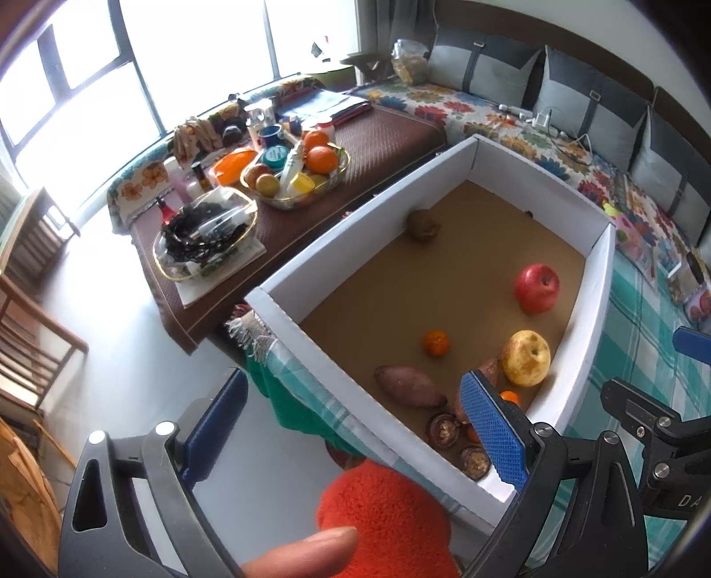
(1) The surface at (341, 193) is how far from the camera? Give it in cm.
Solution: 60.8
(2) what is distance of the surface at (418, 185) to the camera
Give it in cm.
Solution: 35.9
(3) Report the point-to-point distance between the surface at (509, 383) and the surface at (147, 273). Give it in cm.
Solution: 75.0
